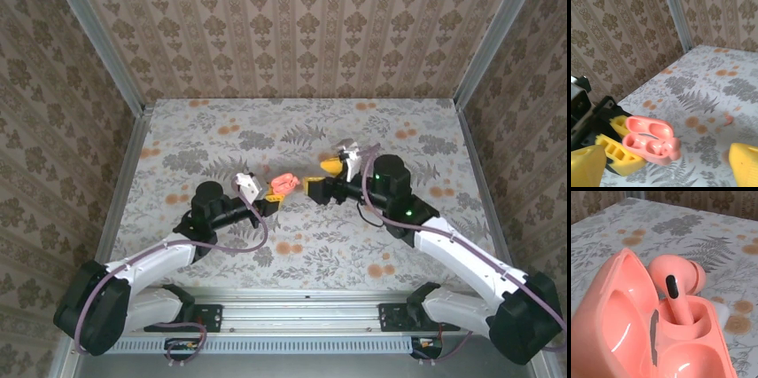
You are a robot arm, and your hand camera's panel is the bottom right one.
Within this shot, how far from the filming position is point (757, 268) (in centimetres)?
51.9

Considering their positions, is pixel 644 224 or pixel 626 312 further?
pixel 644 224

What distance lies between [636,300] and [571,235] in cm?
60.7

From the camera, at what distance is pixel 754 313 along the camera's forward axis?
1.380ft

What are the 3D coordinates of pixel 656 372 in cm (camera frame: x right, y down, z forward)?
(-0.2, 2.0, 7.1)

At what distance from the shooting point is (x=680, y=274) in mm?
106

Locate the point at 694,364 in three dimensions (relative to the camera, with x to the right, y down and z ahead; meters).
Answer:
(0.008, 0.021, 0.080)

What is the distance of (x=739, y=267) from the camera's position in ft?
1.72

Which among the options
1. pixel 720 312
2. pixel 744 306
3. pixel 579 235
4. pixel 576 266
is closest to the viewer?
pixel 720 312

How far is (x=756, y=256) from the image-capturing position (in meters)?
0.55

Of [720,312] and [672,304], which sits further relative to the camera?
[720,312]

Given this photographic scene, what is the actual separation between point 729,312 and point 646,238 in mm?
278

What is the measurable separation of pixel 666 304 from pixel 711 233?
557mm

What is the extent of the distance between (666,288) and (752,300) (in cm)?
36.7

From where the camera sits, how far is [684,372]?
78 mm

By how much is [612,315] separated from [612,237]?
1.928 ft

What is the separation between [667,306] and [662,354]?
0.085 feet

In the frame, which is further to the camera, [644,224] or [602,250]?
[644,224]

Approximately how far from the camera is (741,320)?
1.349ft

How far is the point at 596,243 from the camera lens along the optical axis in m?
0.62

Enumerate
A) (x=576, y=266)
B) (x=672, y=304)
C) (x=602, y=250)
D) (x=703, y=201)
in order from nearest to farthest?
1. (x=672, y=304)
2. (x=576, y=266)
3. (x=602, y=250)
4. (x=703, y=201)

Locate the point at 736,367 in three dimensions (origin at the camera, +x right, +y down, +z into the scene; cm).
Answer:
(8.2, 9.5, 34.6)

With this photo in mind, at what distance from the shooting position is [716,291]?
0.47 metres
